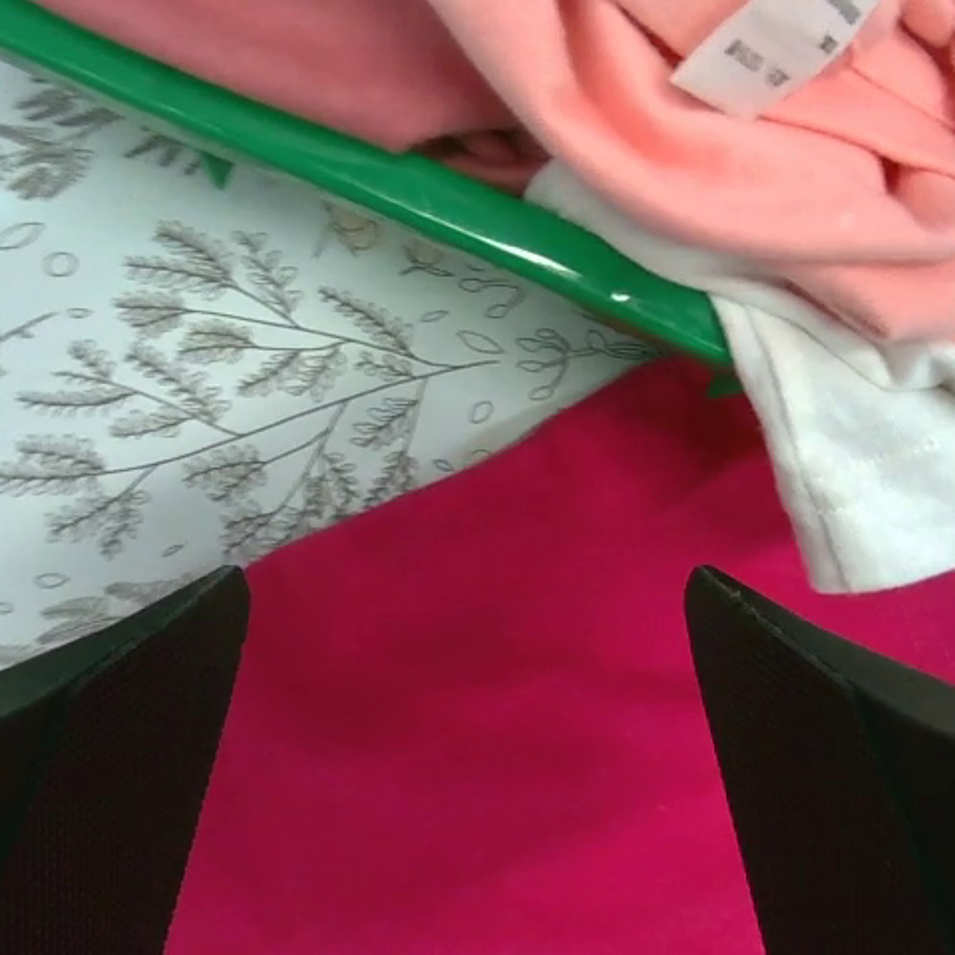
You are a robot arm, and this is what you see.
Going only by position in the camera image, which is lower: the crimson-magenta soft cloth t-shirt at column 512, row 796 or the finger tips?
the crimson-magenta soft cloth t-shirt at column 512, row 796

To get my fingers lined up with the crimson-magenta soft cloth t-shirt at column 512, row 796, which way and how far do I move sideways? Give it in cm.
1.2 cm to the right

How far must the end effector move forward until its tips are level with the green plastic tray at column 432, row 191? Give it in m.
about 0.038 m

